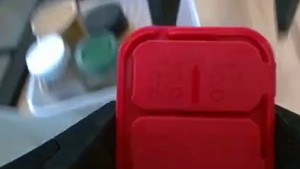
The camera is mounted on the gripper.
What is the depth value of the red-lidded box at (195, 126)?
Answer:
3.4 inches.
